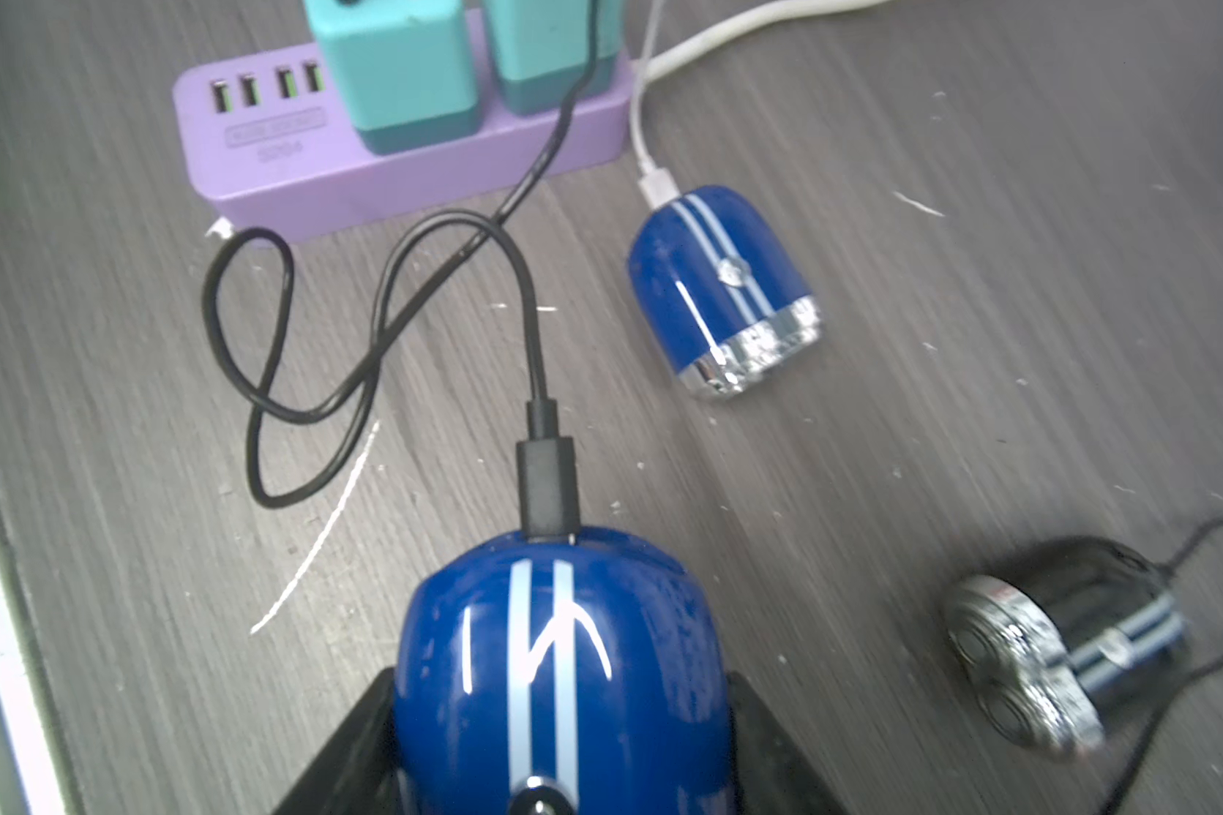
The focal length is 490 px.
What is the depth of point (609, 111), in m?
0.181
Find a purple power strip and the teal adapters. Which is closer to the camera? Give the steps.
Purple power strip: pixel (401, 172), depth ≈ 17.6 cm
Teal adapters: pixel (401, 66), depth ≈ 14.1 cm
Comparison: 14.1 < 17.6
Answer: teal adapters
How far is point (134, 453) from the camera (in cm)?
17.6
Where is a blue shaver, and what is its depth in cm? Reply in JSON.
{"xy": [558, 658], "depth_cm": 6.9}
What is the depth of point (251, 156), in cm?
16.4
